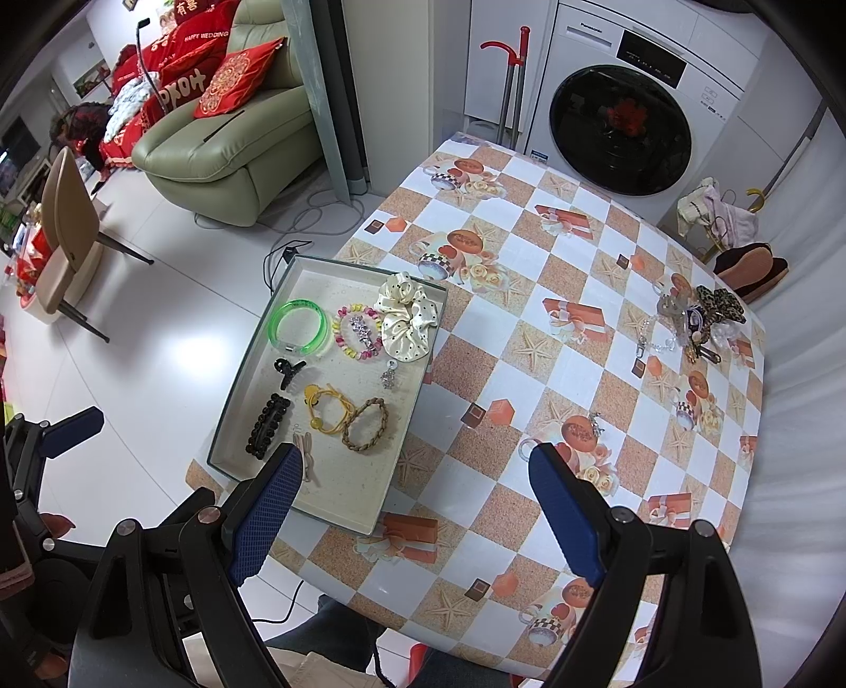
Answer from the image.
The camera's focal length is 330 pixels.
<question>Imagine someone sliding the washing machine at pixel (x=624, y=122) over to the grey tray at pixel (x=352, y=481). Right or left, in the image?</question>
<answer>Left.</answer>
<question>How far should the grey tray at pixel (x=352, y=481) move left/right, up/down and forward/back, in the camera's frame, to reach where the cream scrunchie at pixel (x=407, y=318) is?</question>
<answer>Right by 60 millimeters, up by 182 millimeters, forward by 41 millimeters.</answer>
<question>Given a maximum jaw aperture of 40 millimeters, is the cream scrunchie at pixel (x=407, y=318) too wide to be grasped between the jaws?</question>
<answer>Yes.</answer>
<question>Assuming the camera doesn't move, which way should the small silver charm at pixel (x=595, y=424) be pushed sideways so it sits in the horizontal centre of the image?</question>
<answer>Left.</answer>
